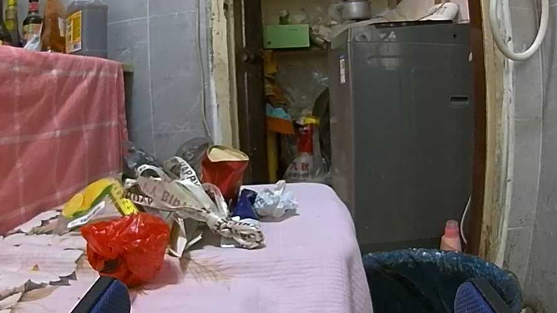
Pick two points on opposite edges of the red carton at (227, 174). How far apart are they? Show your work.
Physical span: about 5.0 cm
Edges: (201, 166), (242, 179)
Span in the image = sqrt((242 - 201)^2 + (179 - 166)^2) = 43 px
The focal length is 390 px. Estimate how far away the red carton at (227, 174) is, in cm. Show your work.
Distance = focal length * physical span / span in the image = 390 * 5.0 / 43 = 45.3 cm
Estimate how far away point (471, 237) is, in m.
1.057
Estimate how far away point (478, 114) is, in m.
0.993
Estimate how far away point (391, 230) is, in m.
1.339
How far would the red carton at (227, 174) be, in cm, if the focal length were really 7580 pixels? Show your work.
Distance = focal length * physical span / span in the image = 7580 * 5.0 / 43 = 881.4 cm
